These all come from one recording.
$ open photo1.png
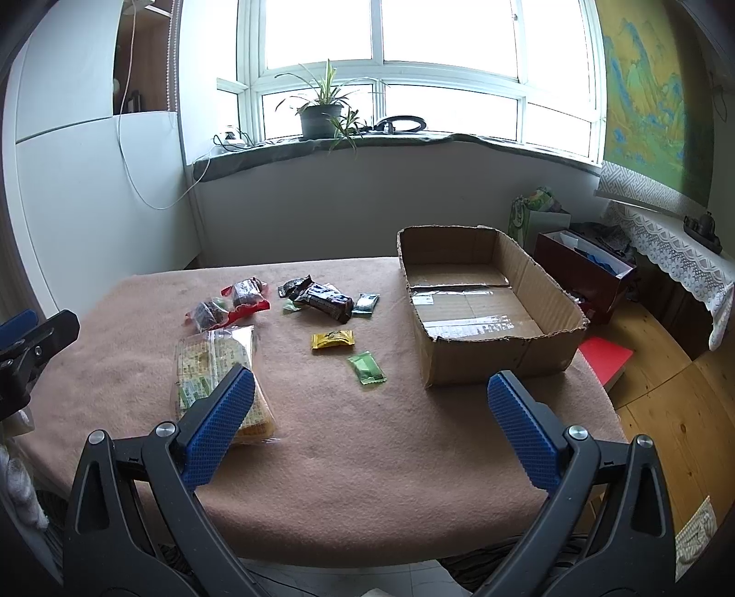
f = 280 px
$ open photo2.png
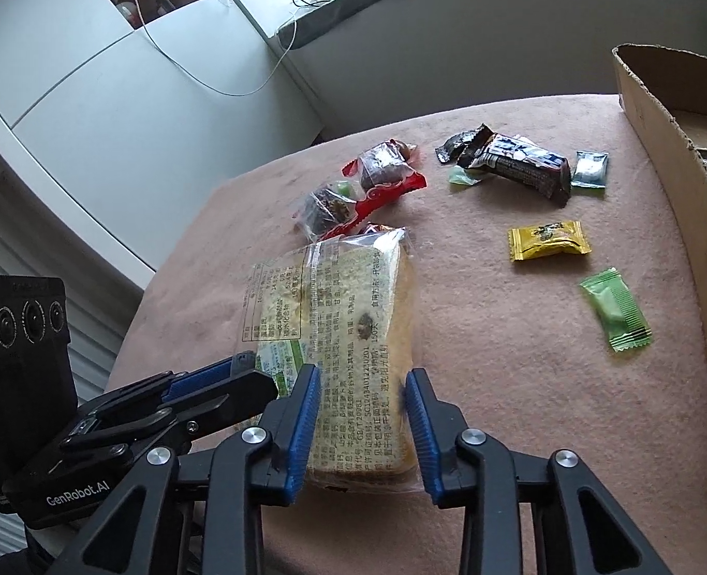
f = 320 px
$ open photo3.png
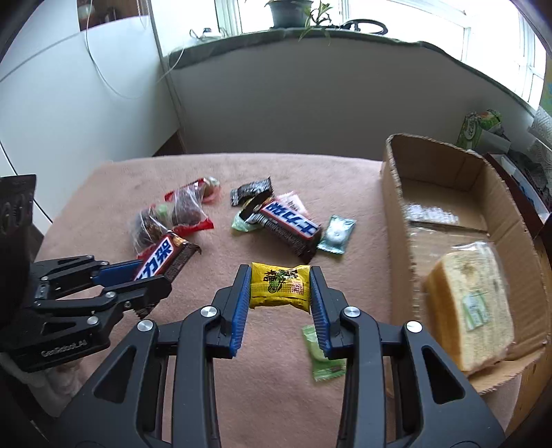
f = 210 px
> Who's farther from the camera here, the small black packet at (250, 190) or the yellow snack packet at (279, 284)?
My answer is the small black packet.
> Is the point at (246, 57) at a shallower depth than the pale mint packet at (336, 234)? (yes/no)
no
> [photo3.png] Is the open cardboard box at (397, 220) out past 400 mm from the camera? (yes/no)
no
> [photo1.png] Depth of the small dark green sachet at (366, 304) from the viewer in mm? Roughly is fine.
Roughly 364 mm from the viewpoint.
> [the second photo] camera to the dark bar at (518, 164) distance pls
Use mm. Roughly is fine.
Maybe 178 mm.
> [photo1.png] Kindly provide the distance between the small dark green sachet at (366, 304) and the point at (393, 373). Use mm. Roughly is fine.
Around 118 mm.
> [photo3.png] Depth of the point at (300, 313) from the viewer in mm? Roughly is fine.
Close to 162 mm.
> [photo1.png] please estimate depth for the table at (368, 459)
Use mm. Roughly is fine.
Approximately 190 mm.
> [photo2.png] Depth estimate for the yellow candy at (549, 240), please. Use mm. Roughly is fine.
Close to 149 mm.
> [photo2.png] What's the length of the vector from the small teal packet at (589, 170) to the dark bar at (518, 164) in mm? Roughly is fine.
Roughly 54 mm in a straight line.
